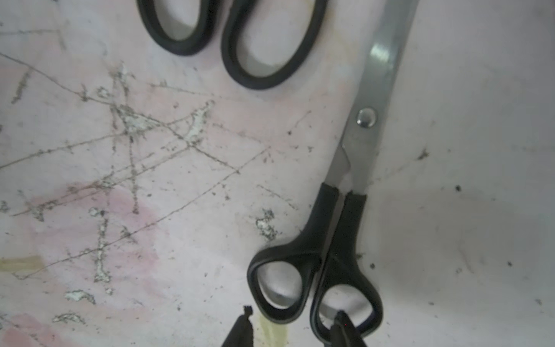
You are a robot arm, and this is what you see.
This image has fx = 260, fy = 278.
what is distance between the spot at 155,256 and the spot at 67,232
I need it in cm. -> 4.5 cm.
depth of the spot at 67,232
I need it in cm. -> 12.6 cm.
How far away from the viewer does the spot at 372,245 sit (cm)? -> 9.8 cm.
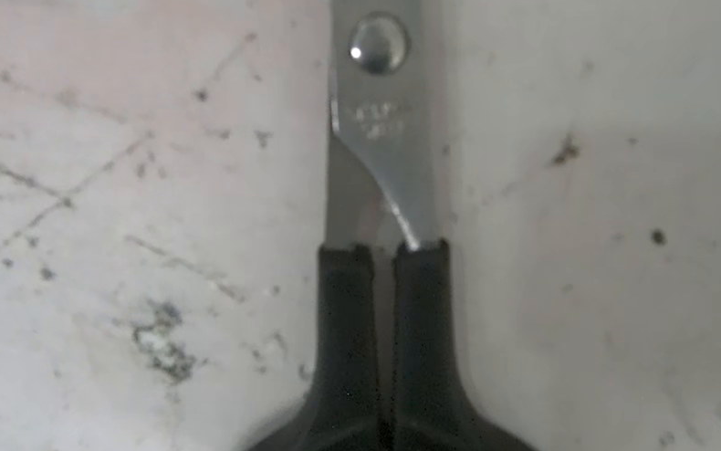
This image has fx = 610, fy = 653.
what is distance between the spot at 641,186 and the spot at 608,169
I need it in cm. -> 0.5 cm.
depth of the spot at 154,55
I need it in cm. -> 7.6 cm.
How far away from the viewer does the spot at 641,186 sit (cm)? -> 7.6 cm.
